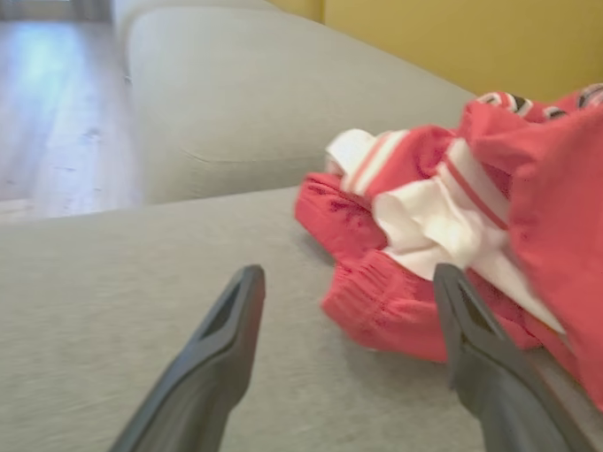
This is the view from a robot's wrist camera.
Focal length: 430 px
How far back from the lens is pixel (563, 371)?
0.176 m.

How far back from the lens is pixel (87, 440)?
0.153 m.

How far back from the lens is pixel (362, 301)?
0.162 m.

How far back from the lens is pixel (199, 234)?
0.276 m.

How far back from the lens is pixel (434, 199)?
0.181 m.

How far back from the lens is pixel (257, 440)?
0.152 m.

